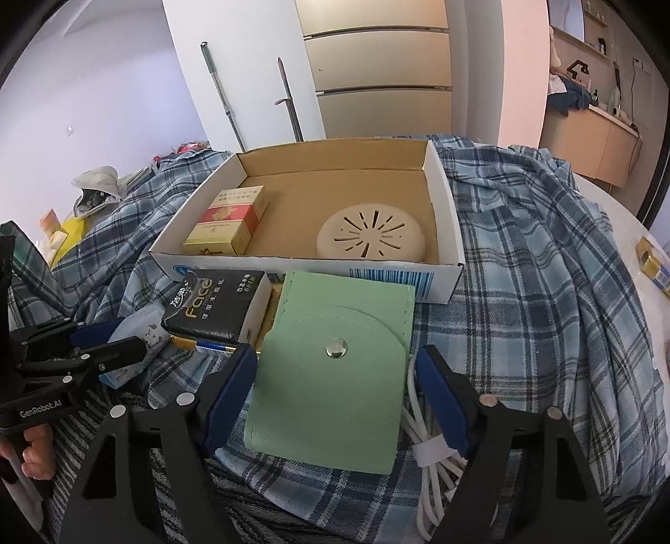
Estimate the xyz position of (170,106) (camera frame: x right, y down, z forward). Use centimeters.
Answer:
(-195.9, -207.1, 208.2)

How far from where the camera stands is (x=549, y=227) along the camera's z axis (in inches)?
6.74

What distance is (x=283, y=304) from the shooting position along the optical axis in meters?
0.131

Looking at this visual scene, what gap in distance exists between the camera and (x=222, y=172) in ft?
0.881

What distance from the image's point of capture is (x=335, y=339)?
118mm

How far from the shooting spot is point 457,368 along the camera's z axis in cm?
13.2

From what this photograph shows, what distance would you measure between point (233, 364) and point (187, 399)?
1.05 inches

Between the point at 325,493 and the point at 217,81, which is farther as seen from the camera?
the point at 217,81

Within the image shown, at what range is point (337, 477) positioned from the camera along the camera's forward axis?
0.104m

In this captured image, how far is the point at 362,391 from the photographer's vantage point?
105 mm

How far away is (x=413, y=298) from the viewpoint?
127 mm

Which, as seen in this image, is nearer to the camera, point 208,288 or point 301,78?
point 208,288

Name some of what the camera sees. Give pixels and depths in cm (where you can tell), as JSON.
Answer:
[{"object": "black tissue pack", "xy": [217, 305], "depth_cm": 13.4}, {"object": "green pouch", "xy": [335, 377], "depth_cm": 11.0}, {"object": "white cable", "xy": [431, 460]}, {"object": "round beige disc", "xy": [370, 238], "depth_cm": 18.5}]

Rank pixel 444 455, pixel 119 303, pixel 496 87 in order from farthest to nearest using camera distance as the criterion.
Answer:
pixel 496 87 > pixel 119 303 > pixel 444 455

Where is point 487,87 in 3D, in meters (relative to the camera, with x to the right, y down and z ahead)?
(0.722, -0.907, 0.792)

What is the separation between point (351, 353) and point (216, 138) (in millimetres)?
1873

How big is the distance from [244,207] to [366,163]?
146 millimetres

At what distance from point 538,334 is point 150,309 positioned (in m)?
0.282
